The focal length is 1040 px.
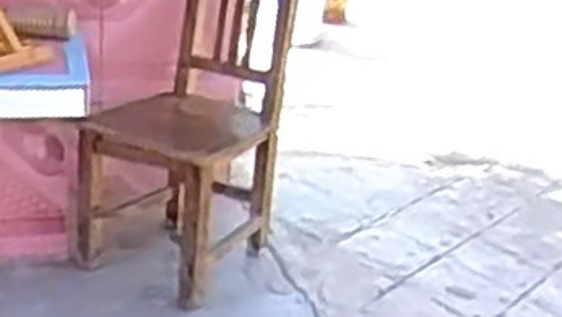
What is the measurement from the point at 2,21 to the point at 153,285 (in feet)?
1.690

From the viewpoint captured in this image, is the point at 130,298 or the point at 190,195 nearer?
the point at 190,195

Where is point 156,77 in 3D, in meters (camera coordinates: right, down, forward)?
(-0.223, -0.146, 1.879)

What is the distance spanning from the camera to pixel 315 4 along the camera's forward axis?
2618 millimetres

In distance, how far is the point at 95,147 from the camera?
1723 millimetres

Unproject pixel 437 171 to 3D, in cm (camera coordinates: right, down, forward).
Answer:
(32.6, 2.7, 217.1)

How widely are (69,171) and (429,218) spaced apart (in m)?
0.677

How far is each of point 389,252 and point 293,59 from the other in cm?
80.6

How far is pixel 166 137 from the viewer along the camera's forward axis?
64.18 inches

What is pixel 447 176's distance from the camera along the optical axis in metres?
2.133

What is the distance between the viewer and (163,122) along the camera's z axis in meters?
1.631

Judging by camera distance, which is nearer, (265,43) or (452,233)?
(265,43)

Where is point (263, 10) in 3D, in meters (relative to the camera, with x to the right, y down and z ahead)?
(-0.027, -0.236, 1.657)

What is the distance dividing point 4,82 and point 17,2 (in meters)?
0.225

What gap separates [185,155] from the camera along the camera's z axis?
1598mm

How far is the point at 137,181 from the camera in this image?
197.0cm

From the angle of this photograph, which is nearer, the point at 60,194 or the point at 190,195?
the point at 190,195

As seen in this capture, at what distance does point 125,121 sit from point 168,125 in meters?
0.071

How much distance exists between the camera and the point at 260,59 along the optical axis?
66.94 inches

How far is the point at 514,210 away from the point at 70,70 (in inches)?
34.29

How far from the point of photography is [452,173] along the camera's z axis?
2.151 metres
